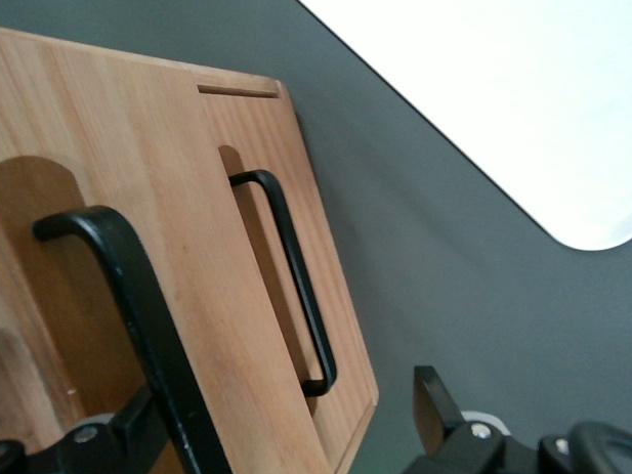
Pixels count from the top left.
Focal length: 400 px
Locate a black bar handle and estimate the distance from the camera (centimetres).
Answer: (139, 298), 12.0 cm
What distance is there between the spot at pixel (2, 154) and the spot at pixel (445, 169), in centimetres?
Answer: 29.9 cm
